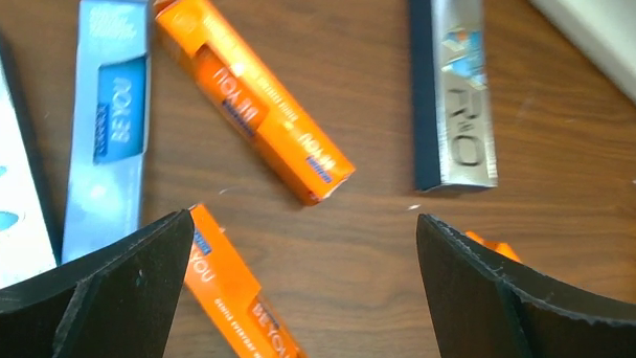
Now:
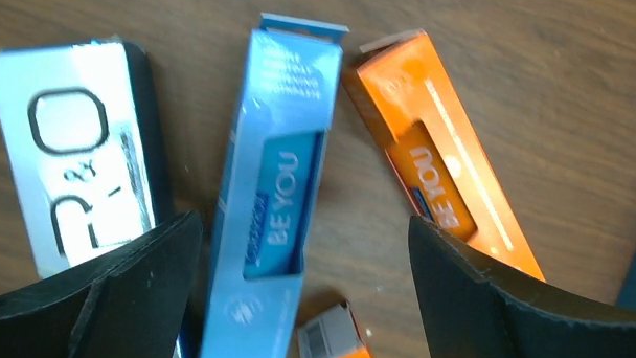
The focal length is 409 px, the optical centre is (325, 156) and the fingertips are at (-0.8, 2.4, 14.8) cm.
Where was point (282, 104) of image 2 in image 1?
[108, 44]
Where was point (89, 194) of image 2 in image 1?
out of view
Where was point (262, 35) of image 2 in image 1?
[88, 1]
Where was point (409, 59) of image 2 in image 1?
[191, 6]
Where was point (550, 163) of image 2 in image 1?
[328, 86]
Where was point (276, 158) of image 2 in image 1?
[112, 81]
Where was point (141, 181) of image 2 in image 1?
[1, 89]
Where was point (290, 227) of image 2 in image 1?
[130, 129]
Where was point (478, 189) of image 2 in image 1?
[260, 82]
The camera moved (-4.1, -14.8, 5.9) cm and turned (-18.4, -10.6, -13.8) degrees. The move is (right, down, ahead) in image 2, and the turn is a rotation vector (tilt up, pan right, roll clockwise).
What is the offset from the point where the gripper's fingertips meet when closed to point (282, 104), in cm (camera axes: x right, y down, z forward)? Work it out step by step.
In image 1: (108, 44)
Lens distortion: small
Corrected for the turn = (108, 44) rotated by (18.4, 10.6, 13.8) degrees = (221, -148)
Shift in y = -148 - 104 = -252 px
Pixels from centre = -148 - 156 = -304 px
Depth = (focal length * move down - pixels from centre * move ahead) / shift = (409 * (-14.8) - (-304) * 5.9) / (-252) = (-6053.2 - (-1793.6)) / (-252) = -4259.6 / (-252) = 16.9 cm
Right of the camera = (x - centre x) * depth / focal length = (282 - 325) * 16.9 / 409 = -1.8 cm
Down from the camera = (y - centre y) * depth / focal length = (104 - 156) * 16.9 / 409 = -2.1 cm
From the fingertips = (right, down, depth) - fingertips = (-1.8, -2.1, 16.9) - (-0.8, 2.4, 14.8) = (-1.0, -4.5, 2.1) cm
Would the fingertips close on that exact spot? no
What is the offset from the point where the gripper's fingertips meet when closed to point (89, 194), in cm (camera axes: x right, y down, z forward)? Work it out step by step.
In image 1: out of view, so can't triangulate
Depth: about 14.9 cm
Right of the camera = (x - centre x) * depth / focal length = (89 - 325) * 14.9 / 409 = -8.6 cm
Down from the camera = (y - centre y) * depth / focal length = (194 - 156) * 14.9 / 409 = 1.4 cm
From the fingertips = (right, down, depth) - fingertips = (-8.6, 1.4, 14.9) - (-0.8, 2.4, 14.8) = (-7.8, -1.0, 0.1) cm
Would the fingertips close on that exact spot? no
